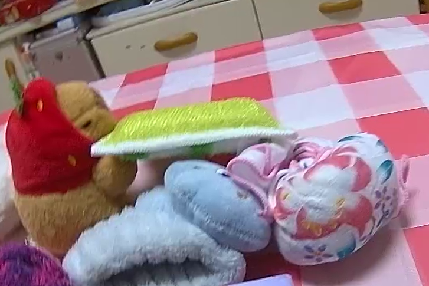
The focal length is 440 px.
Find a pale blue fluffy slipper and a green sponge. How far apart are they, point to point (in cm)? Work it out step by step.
Pale blue fluffy slipper: pixel (161, 258), depth ≈ 17.4 cm
Green sponge: pixel (189, 127), depth ≈ 19.2 cm
Difference across the image ≈ 5.6 cm
Depth difference = 19.2 - 17.4 = 1.8 cm
Distance = √(difference across the image² + depth difference²) = √(5.6² + 1.8²) = 5.9 cm
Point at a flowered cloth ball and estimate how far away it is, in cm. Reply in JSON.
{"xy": [335, 204], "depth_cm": 15.4}
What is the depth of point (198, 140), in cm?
18.6
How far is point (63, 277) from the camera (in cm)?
16.4
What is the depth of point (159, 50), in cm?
126.2
